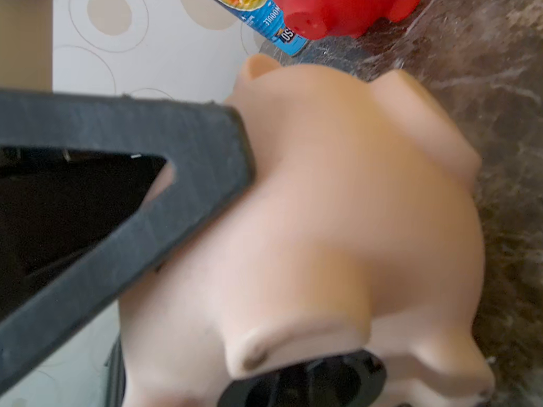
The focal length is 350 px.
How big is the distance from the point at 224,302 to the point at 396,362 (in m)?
0.047

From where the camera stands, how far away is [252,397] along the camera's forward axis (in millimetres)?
91

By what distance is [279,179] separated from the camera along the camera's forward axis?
0.074m

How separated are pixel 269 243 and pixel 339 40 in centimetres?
26.8

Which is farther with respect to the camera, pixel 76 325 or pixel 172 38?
pixel 172 38

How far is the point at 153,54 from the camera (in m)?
0.560

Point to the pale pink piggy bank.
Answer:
(346, 203)

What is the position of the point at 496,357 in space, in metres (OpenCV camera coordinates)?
(0.067, 0.043, 0.102)

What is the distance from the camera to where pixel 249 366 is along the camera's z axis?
70 mm

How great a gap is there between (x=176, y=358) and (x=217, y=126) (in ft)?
0.156

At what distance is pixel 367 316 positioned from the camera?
7.0cm

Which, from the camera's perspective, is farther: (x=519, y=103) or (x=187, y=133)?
(x=519, y=103)

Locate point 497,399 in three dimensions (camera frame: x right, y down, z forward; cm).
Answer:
(6.5, 5.2, 9.9)

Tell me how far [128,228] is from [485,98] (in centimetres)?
14.1

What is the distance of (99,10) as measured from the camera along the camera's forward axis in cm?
52.7

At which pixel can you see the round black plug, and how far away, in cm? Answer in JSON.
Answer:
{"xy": [233, 402], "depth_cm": 8.9}

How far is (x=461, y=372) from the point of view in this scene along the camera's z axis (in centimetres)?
8.1

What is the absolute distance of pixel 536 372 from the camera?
0.303 ft

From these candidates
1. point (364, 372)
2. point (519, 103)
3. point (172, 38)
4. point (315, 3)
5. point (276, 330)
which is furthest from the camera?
point (172, 38)
